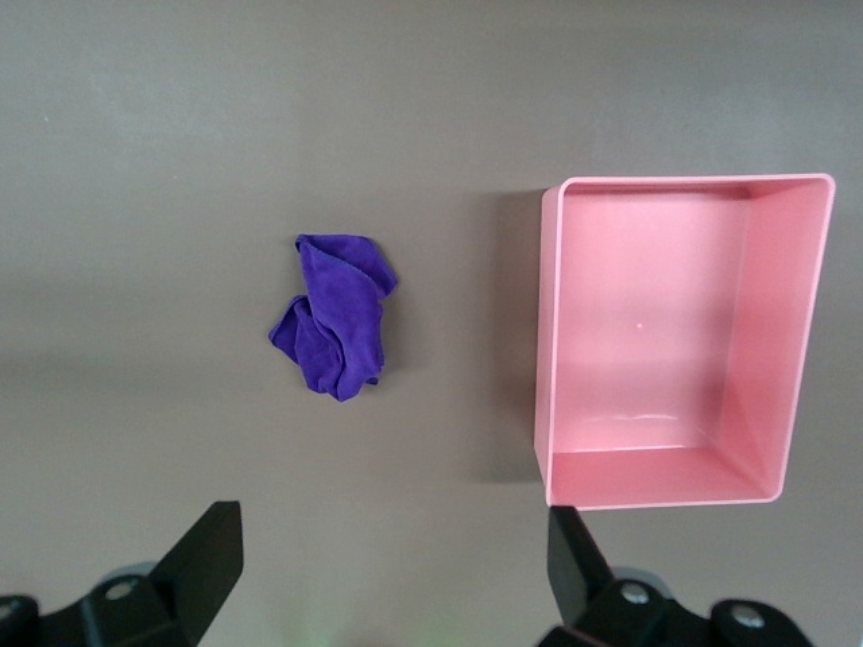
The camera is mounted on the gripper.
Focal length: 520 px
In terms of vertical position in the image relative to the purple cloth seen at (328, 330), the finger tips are further down.
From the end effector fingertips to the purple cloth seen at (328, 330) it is 0.364 metres.
